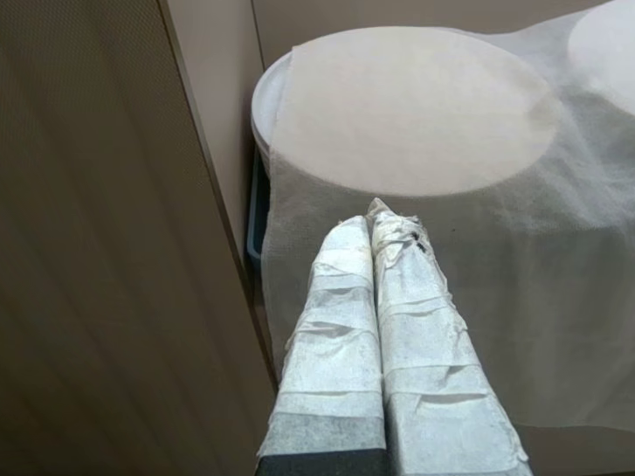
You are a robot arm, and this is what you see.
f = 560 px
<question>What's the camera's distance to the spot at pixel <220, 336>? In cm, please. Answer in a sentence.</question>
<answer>The estimated depth of the spot at pixel <220, 336> from the camera is 47.0 centimeters.</answer>
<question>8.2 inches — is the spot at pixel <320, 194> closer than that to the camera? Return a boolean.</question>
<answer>False</answer>
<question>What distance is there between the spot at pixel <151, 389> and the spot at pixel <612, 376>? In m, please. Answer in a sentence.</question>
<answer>The straight-line distance between the spot at pixel <151, 389> and the spot at pixel <612, 376> is 0.416 meters.</answer>
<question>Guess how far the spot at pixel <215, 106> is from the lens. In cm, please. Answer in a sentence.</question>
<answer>Measured from the camera, the spot at pixel <215, 106> is 37.8 centimeters away.</answer>
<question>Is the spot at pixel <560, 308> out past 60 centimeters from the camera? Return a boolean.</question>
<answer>False</answer>
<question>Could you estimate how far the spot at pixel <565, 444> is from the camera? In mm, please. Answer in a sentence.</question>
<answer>From where the picture was taken, the spot at pixel <565, 444> is about 562 millimeters away.</answer>
